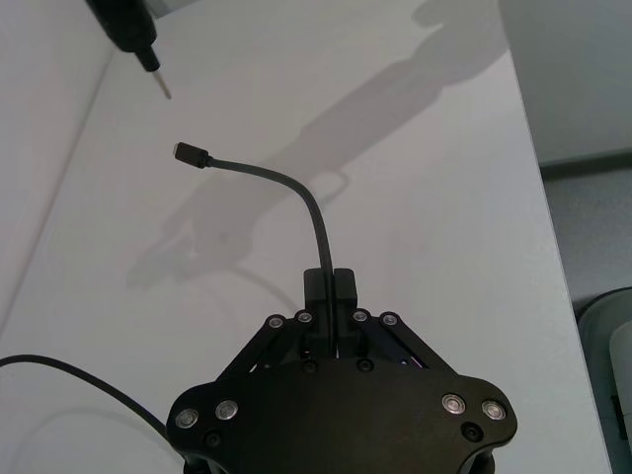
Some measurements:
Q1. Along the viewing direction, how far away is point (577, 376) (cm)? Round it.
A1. 21

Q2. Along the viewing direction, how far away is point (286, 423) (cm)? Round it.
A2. 10

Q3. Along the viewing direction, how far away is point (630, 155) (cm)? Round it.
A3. 105

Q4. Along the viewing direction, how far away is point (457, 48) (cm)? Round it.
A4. 36

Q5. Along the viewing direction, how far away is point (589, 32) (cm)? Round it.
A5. 72

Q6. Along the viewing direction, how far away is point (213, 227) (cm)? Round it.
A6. 36

